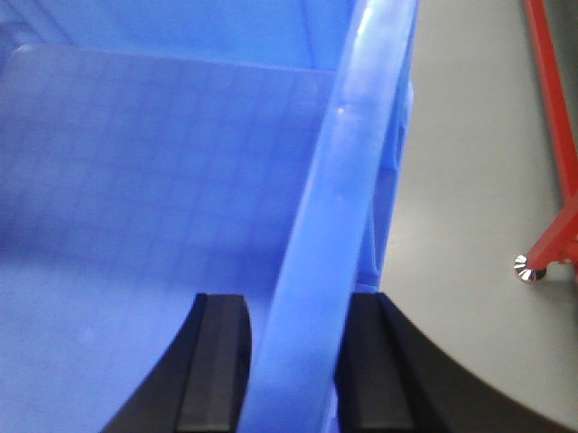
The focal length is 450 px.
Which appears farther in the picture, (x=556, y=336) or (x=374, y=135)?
(x=556, y=336)

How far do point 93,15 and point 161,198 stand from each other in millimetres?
144

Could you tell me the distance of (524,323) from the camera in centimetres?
108.4

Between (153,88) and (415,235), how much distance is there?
3.249ft

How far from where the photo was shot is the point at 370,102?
0.136 m

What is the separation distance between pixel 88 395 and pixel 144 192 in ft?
0.416

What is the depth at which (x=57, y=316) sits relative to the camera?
26.1 centimetres

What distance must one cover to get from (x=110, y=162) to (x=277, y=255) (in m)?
0.137

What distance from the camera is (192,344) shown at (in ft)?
0.297

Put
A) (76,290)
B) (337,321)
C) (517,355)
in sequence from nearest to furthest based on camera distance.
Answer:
(337,321) < (76,290) < (517,355)

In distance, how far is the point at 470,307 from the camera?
1080 millimetres

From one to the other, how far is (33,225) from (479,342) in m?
1.013

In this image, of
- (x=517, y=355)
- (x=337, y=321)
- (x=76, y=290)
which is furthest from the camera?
(x=517, y=355)

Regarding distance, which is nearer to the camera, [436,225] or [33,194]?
[33,194]

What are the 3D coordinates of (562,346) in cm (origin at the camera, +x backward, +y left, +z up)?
(-104.5, -63.6, -33.8)

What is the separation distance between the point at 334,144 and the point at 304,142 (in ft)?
0.613

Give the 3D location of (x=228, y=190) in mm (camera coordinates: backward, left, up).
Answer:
(-292, 39, 7)

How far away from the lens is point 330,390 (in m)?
0.102

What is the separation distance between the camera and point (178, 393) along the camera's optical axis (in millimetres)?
76

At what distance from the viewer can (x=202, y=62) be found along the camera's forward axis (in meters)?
0.341

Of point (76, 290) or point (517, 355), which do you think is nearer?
point (76, 290)

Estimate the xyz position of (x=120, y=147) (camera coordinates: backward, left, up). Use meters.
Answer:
(-0.318, 0.119, 0.039)

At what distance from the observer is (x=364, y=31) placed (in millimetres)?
151
